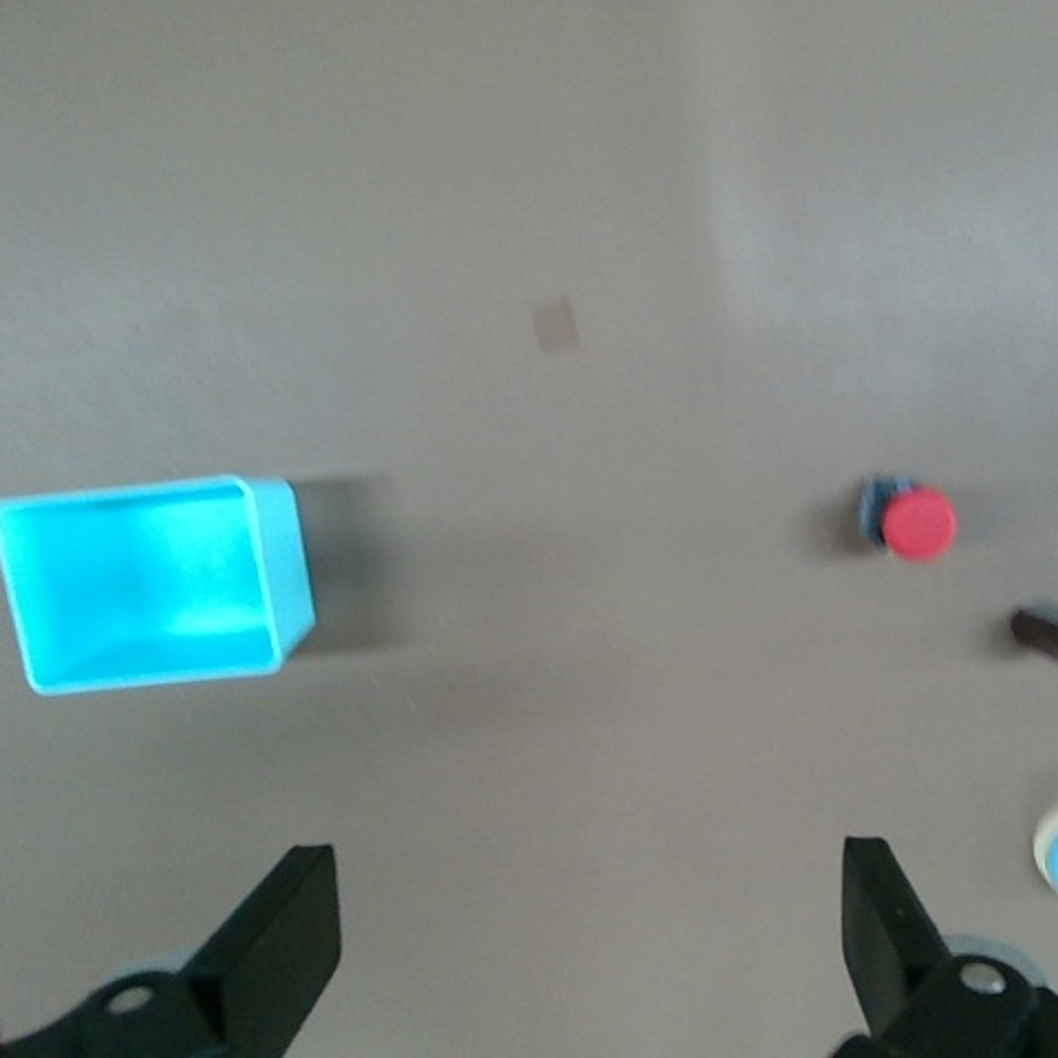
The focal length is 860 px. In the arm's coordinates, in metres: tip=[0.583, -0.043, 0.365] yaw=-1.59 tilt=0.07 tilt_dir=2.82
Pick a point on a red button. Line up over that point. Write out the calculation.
Red button: pixel (915, 523)
Spot straight below the gripper: (644, 546)
Error right in the picture ≈ 0.146 m
Error up in the picture ≈ 0.022 m
Picture right, in the arm's axes = (cos(yaw), sin(yaw)) = (cos(-1.59), sin(-1.59)) = (-0.019, -1.000)
Picture up, in the arm's axes = (-sin(yaw), cos(yaw)) = (1.000, -0.019)
Move = error right × picture right + error up × picture up = 0.146 × (-0.019, -1.000) + 0.022 × (1.000, -0.019) = (0.019, -0.146) m
New position = tip + move = (0.583, -0.043) + (0.019, -0.146) = (0.602, -0.189) m
Length of the move = √(0.019² + (-0.146)²) = 0.147 m
Already lined up (within 0.02 m)? 0.147 ≥ 0.02, so no
